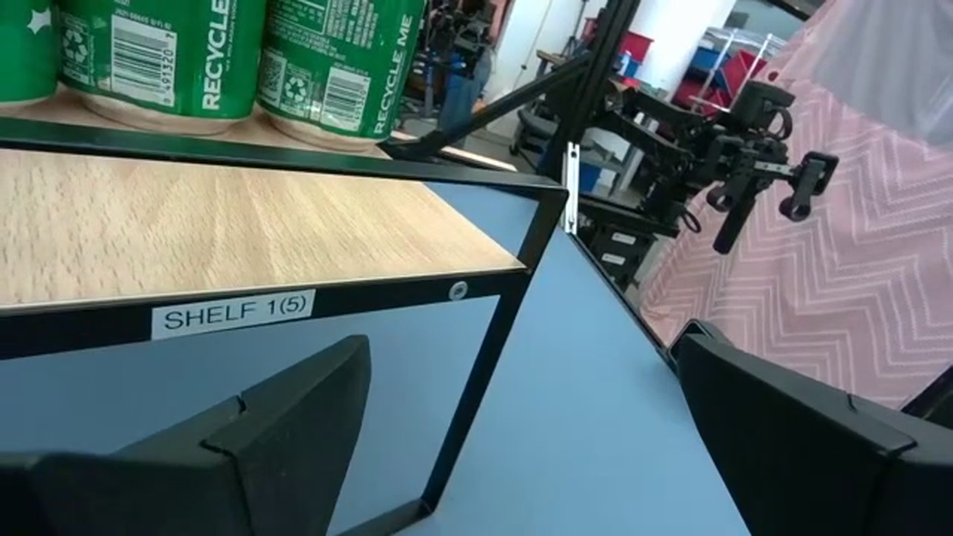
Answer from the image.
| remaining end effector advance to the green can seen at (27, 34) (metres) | 0.058 |
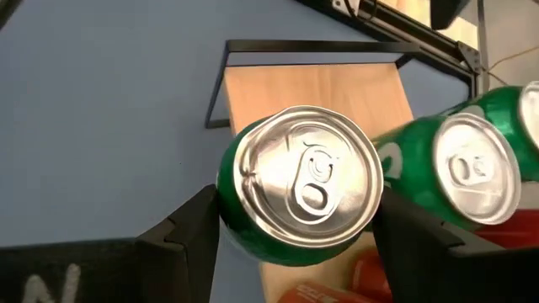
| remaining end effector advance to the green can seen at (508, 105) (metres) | 0.076 |
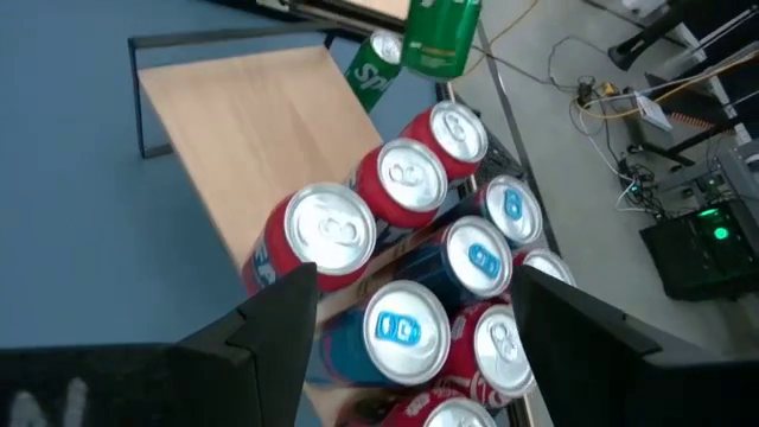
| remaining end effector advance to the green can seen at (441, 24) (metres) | 0.239 |
